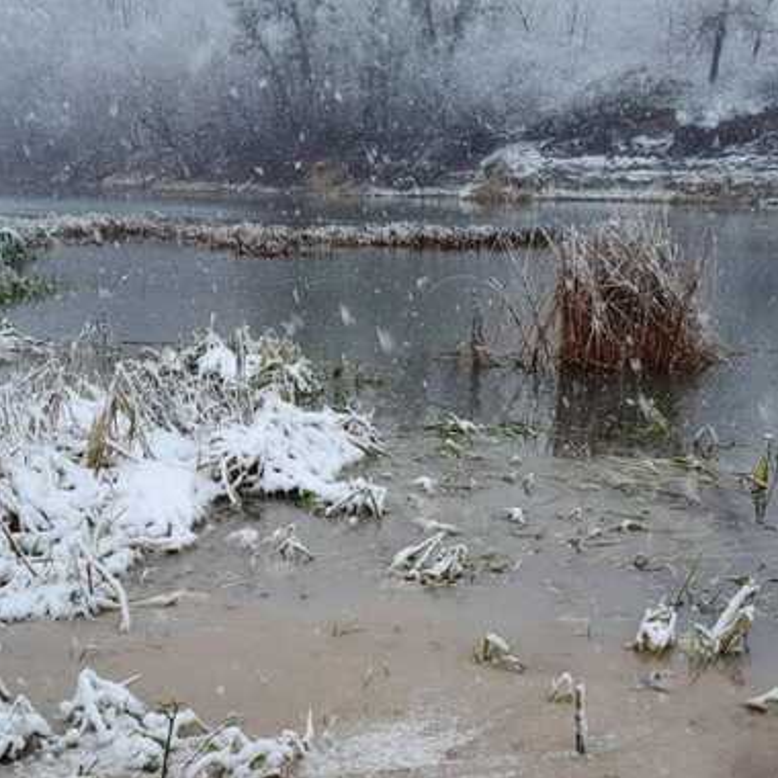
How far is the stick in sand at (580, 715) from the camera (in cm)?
401.6
